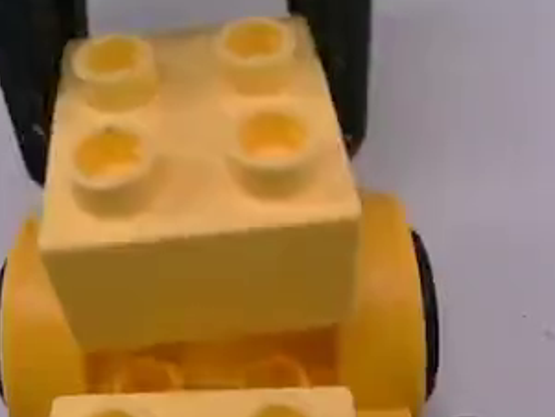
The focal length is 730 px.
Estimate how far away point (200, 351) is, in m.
0.089
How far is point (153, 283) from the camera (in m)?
0.077
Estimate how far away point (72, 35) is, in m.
0.102
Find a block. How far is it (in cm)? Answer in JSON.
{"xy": [203, 209], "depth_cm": 7.4}
